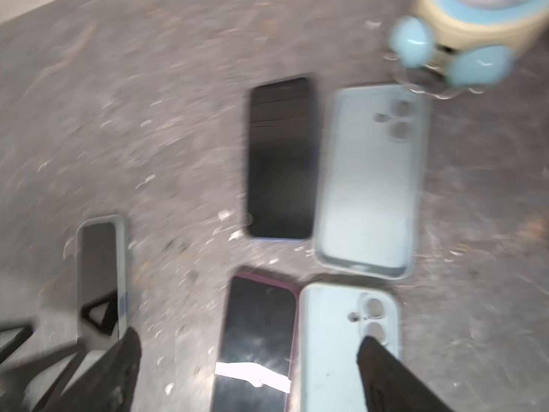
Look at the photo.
Prompt: Suppose the planner mirrors the frame horizontally. Which side, left or right, holds the alarm clock?
Response: Left

Prompt: After giving the photo a quarter turn to the right, is the gripper above or below the alarm clock?
Response: Above

